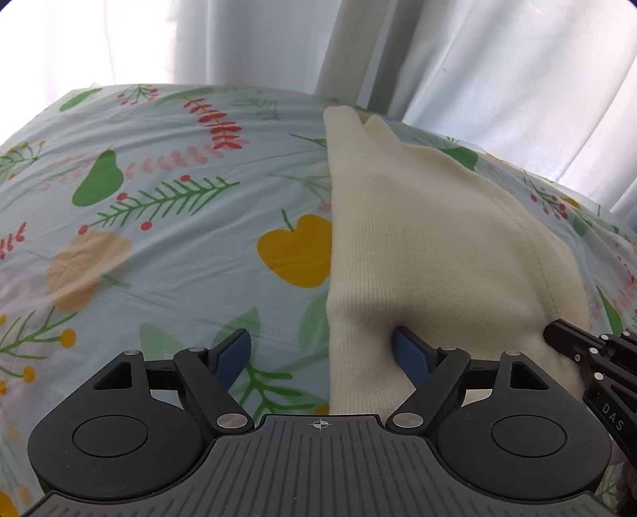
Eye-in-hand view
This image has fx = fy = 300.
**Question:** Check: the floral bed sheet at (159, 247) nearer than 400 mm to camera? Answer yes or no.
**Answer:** Yes

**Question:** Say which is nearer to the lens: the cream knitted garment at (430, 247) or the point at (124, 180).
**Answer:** The cream knitted garment at (430, 247)

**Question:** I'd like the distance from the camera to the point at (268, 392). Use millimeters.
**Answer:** 149 mm

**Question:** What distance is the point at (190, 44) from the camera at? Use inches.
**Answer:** 12.6 in

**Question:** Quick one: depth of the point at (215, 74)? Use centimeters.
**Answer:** 35.6 cm

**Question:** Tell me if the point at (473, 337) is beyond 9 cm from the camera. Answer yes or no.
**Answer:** Yes

